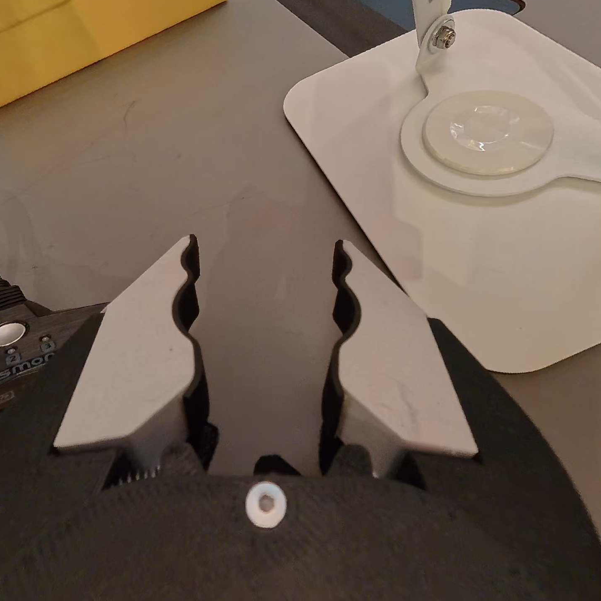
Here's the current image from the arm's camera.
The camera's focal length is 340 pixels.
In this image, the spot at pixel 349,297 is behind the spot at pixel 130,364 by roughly 2.9 cm.
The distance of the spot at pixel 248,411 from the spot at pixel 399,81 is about 22.6 cm.
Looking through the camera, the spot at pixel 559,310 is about 15.7 cm away.
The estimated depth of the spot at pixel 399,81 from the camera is 22.2 cm.
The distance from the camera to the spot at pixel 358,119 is 21.4 cm.
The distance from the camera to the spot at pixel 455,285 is 16.5 cm.
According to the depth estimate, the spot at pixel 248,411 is 15.8 cm from the camera.
